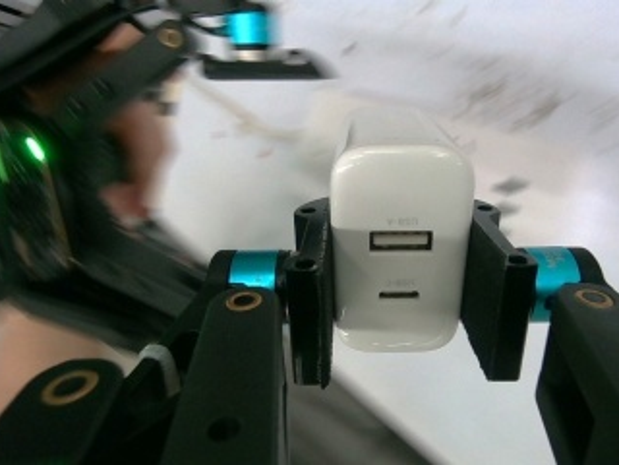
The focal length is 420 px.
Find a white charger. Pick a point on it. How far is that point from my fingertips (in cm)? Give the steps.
Where the fingertips would meet: pixel (384, 256), depth ≈ 11.2 cm
White charger: pixel (401, 188), depth ≈ 9.1 cm
Ahead = object depth − fingertip depth = 9.1 − 11.2 = -2.1 cm
Right of the fingertips ≈ 0.2 cm
Down from the fingertips ≈ -1.6 cm
Distance = √(ahead² + right² + down²) = √((-2.1)² + 0.2² + (-1.6)²) = 2.6 cm
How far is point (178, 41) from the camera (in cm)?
13.2
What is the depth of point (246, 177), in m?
0.457
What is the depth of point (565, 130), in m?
0.239
